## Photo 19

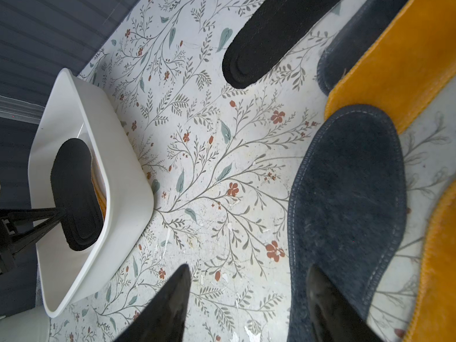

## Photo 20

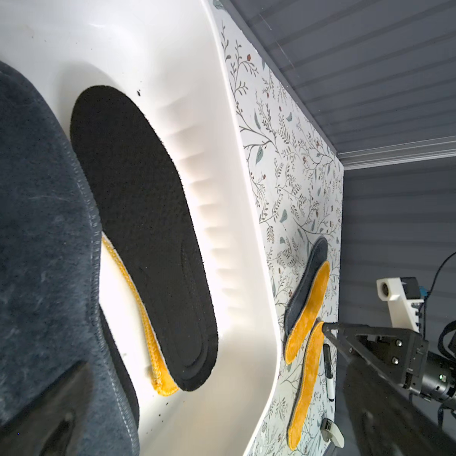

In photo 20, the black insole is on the left.
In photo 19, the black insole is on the left.
